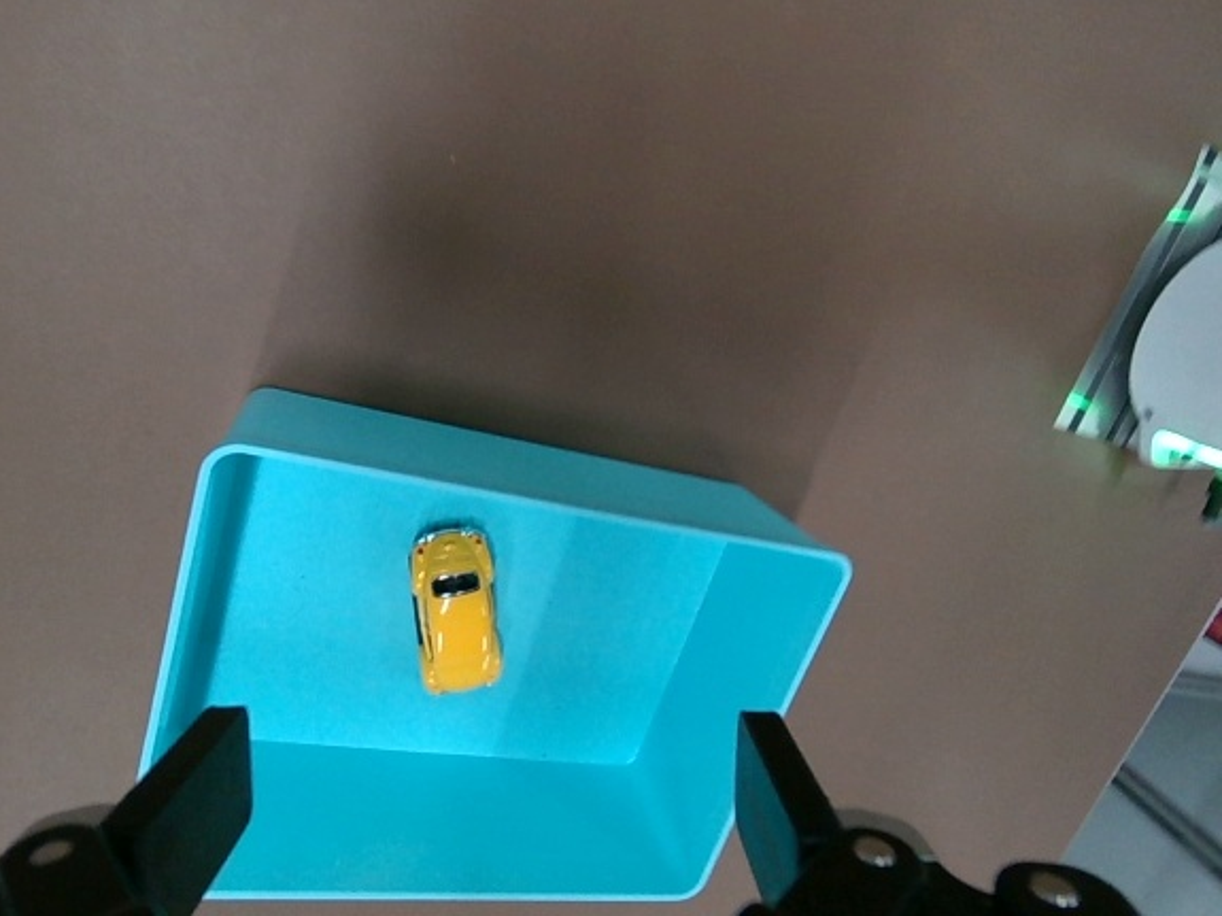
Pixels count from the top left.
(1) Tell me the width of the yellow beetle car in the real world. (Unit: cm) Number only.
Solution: 4.3
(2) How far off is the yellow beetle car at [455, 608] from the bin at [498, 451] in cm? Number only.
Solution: 9.9
